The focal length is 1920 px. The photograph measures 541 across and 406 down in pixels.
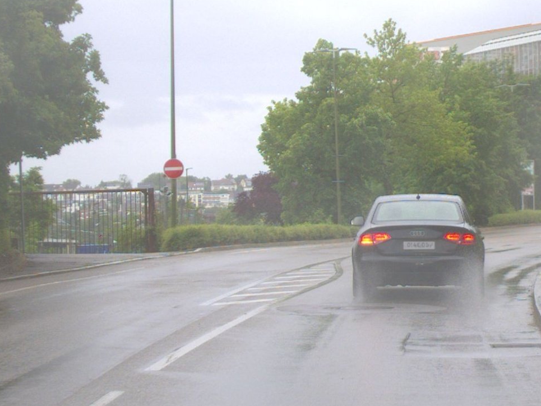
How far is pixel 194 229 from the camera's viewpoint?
55.7m

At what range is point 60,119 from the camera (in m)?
35.6

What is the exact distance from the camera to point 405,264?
79.8 ft

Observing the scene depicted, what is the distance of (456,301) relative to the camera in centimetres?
2428

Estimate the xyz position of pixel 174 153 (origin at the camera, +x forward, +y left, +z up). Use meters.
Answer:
(56.42, 2.81, 1.44)

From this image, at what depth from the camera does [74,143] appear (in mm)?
35609

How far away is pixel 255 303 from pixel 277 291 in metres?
3.14

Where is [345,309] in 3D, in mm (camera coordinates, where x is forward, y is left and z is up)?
(22615, -881, -1244)

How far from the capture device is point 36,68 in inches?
1426

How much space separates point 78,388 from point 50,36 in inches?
853

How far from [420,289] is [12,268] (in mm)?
10434

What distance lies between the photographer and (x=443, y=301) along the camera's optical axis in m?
24.3

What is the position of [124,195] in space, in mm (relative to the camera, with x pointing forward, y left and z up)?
(56392, 4272, 199)

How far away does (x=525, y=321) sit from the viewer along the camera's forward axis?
20.8 metres

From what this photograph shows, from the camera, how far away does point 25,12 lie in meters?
35.7

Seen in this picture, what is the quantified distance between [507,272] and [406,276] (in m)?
1.42

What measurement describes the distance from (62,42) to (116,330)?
51.8ft

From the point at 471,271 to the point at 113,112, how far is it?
49.5 ft
